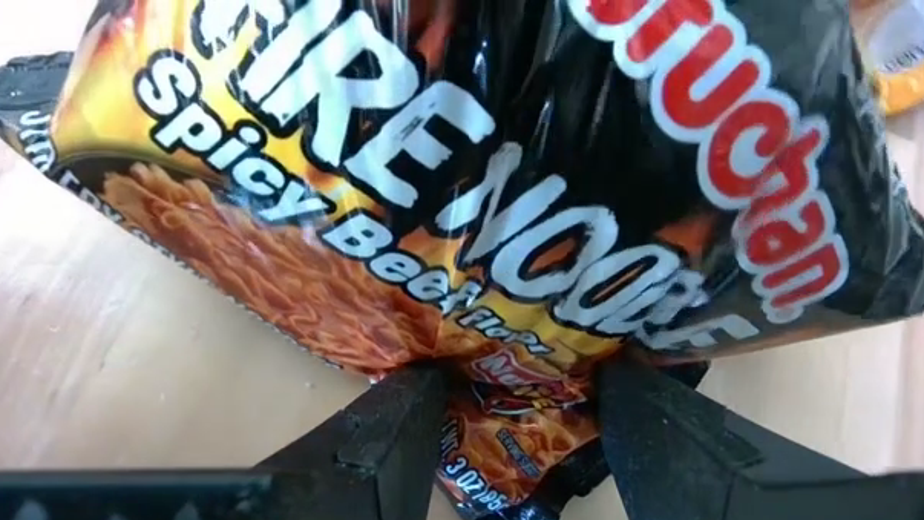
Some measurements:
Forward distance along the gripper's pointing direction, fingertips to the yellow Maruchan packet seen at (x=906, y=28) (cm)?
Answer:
5.7 cm.
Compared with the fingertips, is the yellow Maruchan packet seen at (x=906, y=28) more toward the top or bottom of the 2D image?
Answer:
Top.
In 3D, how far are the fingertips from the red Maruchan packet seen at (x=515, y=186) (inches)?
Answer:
2.2 in.
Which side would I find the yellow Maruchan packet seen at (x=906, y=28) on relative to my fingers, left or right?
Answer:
Right.
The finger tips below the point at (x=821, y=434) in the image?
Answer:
No.
